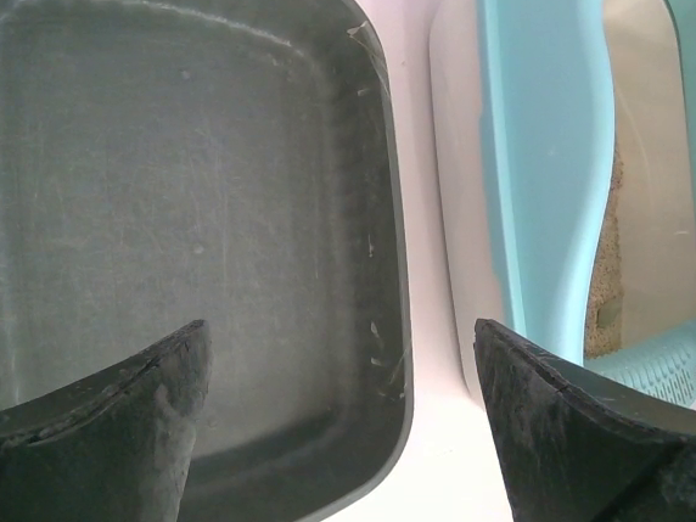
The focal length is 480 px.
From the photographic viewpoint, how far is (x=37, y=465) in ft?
0.212

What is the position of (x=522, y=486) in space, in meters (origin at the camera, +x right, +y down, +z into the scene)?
(0.041, 0.053, 0.108)

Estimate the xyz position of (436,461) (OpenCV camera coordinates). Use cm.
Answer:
(7.9, 18.1, 42.0)

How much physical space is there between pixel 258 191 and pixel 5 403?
0.650 feet

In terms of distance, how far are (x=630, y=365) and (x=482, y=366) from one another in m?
0.371

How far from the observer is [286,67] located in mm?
363

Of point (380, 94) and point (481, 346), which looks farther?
point (380, 94)

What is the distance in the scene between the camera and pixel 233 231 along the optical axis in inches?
13.11

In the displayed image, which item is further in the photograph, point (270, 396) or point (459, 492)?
point (459, 492)

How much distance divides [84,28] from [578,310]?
0.375m

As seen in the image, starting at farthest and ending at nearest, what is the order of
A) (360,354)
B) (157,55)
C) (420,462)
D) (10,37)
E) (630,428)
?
(420,462) > (360,354) > (157,55) > (10,37) > (630,428)

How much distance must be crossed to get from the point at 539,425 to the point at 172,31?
1.080 feet

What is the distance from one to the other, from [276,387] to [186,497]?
0.296 feet

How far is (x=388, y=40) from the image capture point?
42.1cm

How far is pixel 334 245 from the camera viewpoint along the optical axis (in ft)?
1.228

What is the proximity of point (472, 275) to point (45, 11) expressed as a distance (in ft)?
1.114

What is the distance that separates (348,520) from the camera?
36.9 centimetres

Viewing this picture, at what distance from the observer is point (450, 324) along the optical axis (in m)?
0.438

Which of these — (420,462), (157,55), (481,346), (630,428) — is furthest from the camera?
(420,462)

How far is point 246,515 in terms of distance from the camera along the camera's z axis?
11.23 inches

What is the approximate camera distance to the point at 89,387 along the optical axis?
0.091 metres

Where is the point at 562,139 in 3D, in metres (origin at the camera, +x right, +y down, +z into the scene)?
(0.147, -0.083, 0.324)

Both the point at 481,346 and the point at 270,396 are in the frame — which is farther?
the point at 270,396
